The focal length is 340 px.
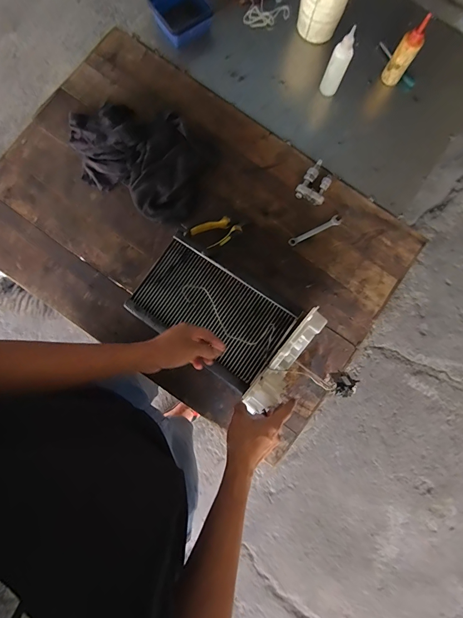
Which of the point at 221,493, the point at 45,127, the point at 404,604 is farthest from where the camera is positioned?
the point at 404,604

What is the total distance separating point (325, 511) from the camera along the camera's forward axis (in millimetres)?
1387

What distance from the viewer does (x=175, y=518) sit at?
35.7 centimetres

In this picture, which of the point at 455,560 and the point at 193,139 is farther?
the point at 455,560

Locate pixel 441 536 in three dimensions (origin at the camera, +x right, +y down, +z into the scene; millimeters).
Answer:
(853, 926, 1385)

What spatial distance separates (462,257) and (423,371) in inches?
22.04

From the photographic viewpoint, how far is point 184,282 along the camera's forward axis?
2.268 ft

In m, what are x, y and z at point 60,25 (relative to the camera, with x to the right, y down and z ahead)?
(-0.768, -1.273, 1.530)

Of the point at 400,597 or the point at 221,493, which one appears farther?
the point at 400,597

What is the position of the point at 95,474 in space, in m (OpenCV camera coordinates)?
(-0.137, 0.166, 0.344)

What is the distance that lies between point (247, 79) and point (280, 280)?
47.8 centimetres

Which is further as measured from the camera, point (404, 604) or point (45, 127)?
point (404, 604)

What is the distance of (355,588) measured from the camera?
1341 mm

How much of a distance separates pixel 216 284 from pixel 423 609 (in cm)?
158.2

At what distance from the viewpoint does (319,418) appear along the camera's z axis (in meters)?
1.435

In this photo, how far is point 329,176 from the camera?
759 millimetres

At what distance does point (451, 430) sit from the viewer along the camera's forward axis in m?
1.457

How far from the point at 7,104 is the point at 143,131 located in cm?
133.0

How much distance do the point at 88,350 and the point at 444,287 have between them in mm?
1587

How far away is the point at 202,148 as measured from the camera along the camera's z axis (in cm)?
74.6

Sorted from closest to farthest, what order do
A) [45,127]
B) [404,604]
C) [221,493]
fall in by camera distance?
[221,493]
[45,127]
[404,604]

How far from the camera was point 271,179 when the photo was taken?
773 millimetres

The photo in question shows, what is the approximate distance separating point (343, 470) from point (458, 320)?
2.719 feet
